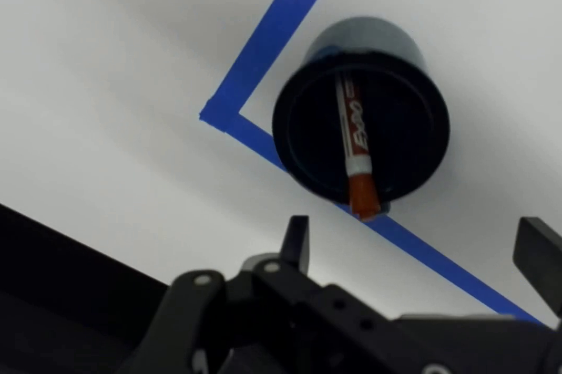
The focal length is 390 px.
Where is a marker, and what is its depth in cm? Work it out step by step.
Pixel: (356, 133)
Edge pixels: (341, 78), (367, 220)
Apparent span = sqrt((367 - 341)^2 + (220 - 78)^2) = 144 px
Actual span: about 9.3 cm
Distance from the camera = focal length * actual span / apparent span = 390 * 9.3 / 144 = 25.2 cm
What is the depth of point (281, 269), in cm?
11.4
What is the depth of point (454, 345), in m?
0.087
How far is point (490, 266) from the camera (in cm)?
40.9
